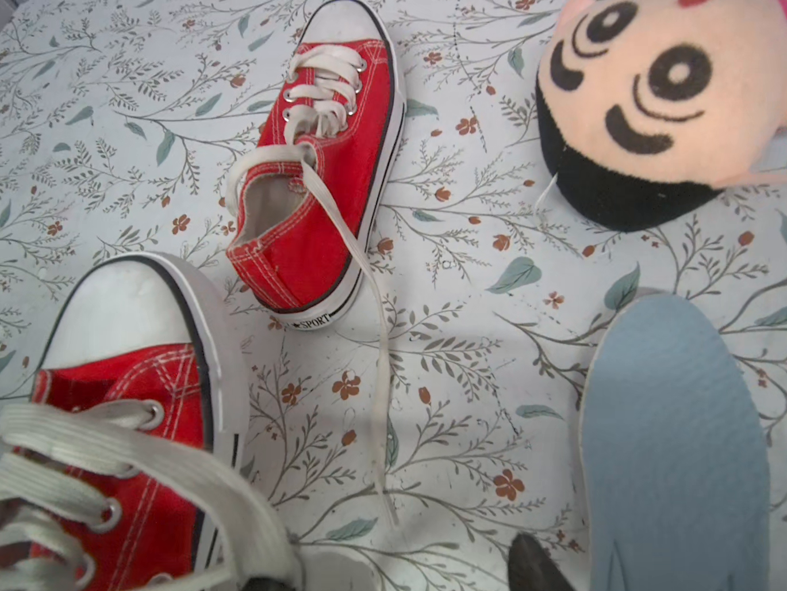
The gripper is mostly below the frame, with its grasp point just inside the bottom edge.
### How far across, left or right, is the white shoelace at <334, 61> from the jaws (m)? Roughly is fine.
0.05 meters to the left

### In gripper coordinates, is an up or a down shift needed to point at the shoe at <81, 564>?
down

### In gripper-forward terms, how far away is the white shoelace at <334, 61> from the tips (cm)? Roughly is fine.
26 centimeters

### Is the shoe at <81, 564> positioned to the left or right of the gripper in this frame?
left

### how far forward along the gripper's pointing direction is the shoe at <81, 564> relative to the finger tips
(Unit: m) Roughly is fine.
0.02 meters

